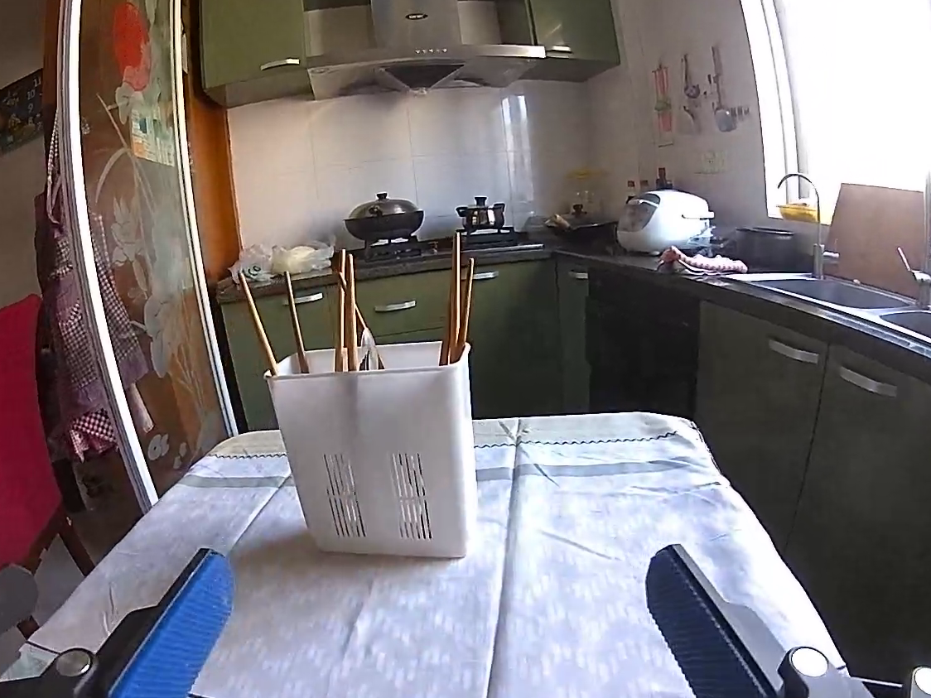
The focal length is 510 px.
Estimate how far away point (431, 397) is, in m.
0.333
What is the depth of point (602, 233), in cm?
191.1
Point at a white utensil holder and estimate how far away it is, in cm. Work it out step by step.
Pixel: (380, 446)
Edges: (287, 457), (473, 448)
Size in pixels = sqrt((473 - 287)^2 + (457 - 448)^2) = 186 px
Physical size ≈ 14.1 cm
Depth = focal length * physical size / size in pixels = 510 * 14.1 / 186 = 38.7 cm
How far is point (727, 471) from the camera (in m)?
1.042
